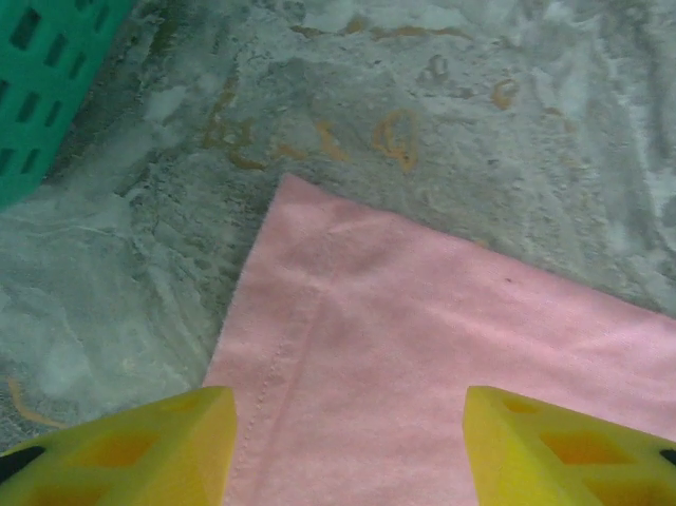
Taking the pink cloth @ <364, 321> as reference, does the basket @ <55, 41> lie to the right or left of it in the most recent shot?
Left.
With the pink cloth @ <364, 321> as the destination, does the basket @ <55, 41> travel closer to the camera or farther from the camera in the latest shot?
Farther.
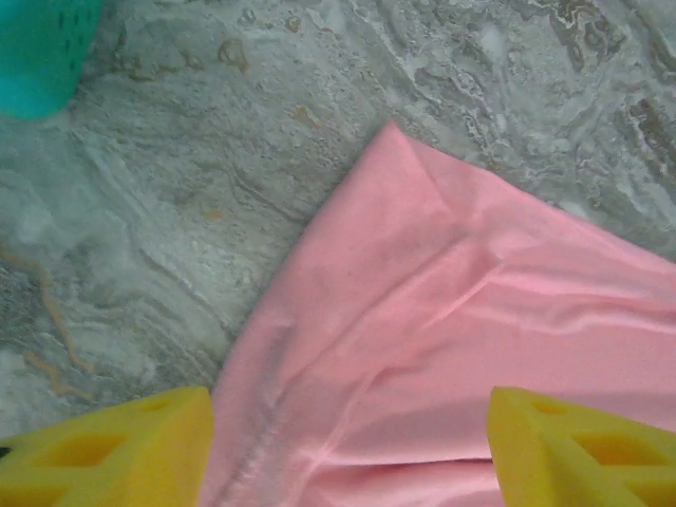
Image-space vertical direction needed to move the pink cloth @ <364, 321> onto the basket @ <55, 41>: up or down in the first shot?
Up.
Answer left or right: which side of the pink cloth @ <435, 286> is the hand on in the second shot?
Left.
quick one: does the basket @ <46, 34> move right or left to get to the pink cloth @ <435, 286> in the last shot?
Right.
